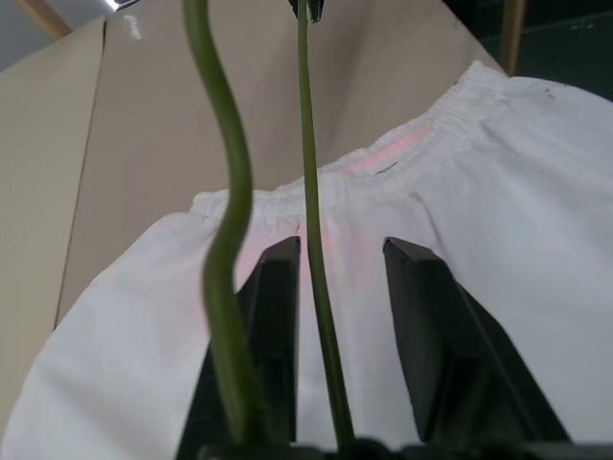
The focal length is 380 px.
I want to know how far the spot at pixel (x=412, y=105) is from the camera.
The distance from the camera to the spot at pixel (x=412, y=105) comes out to 10.8 in.
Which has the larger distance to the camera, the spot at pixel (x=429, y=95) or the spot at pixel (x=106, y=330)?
Between the spot at pixel (x=106, y=330) and the spot at pixel (x=429, y=95), the one that lies farther from the camera is the spot at pixel (x=429, y=95).
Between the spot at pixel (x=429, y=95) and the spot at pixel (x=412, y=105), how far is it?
The spot at pixel (x=429, y=95) lies at a distance from the spot at pixel (x=412, y=105) of about 0.6 in.
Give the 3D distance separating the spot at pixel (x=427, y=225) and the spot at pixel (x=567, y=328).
Between the spot at pixel (x=427, y=225) and the spot at pixel (x=567, y=328), the distance is 3.1 in.
